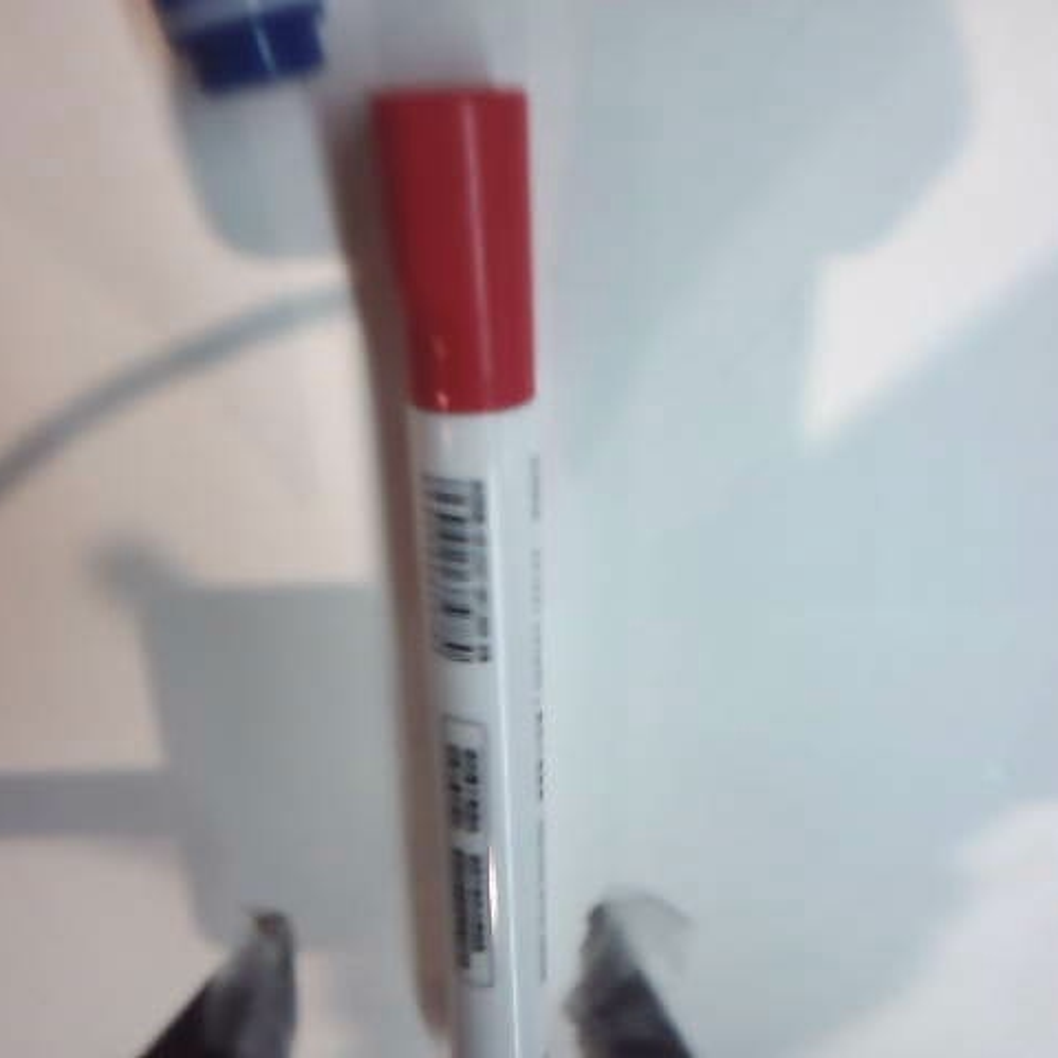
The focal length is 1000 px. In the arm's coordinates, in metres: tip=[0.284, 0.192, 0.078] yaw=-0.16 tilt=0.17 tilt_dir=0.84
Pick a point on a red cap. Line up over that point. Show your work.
Red cap: at (450, 144)
Spot straight below the gripper: (444, 715)
Gap right in the picture ≈ 0.001 m
Gap up in the picture ≈ 0.068 m
Picture right, in the arm's axes = (cos(yaw), sin(yaw)) = (cos(-0.16), sin(-0.16)) = (0.987, -0.159)
Picture up, in the arm's axes = (-sin(yaw), cos(yaw)) = (0.159, 0.987)
Move = gap right * picture right + gap up * picture up = 0.001 * (0.987, -0.159) + 0.068 * (0.159, 0.987) = (0.012, 0.067) m
Goal = tip + move = (0.284, 0.192) + (0.012, 0.067) = (0.296, 0.259) m
Length of the move = sqrt(0.012^2 + 0.067^2) = 0.068 m
Already lined up (within 0.02 m)? 0.068 >= 0.02, so no
